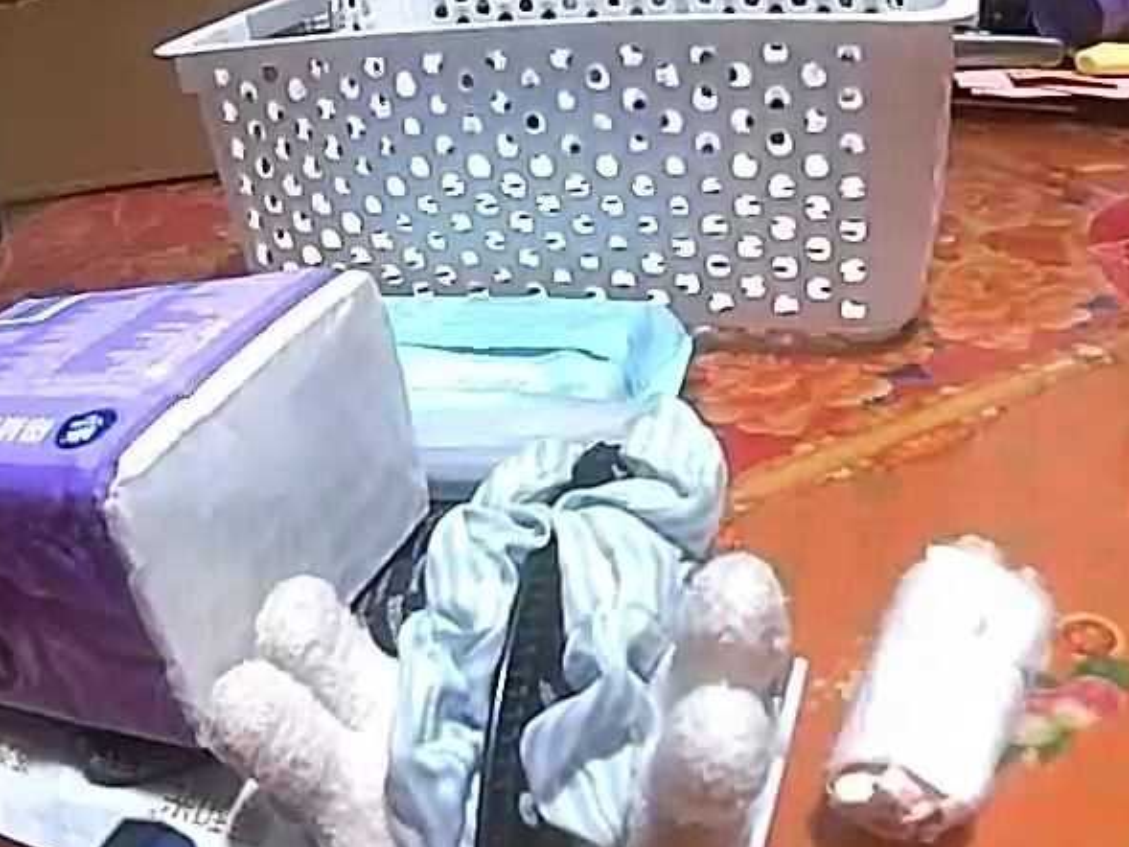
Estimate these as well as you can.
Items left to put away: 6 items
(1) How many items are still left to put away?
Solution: 6 items
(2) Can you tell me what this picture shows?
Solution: A gripper with fuzzy pale fingertips holds bunched striped fabric over an orange and red floral surface, with a purple pack, a light blue packet, a white roll-shaped item and a pale perforated basket around it.
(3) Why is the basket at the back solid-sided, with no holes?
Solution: It isn't; its sides have many holes.
(4) So how far away from us is the rolled white cloth @ [942, 690] in this picture? Answer in a sentence.
Solution: From the look of it, the rolled white cloth @ [942, 690] is 0.235 metres from the camera.
(5) Planning a pinch grasp on the rolled white cloth @ [942, 690]: how wide is it? Answer in a sentence.
Solution: The rolled white cloth @ [942, 690] is roughly 0.034 metres across.
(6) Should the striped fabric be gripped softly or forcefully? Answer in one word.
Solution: Softly
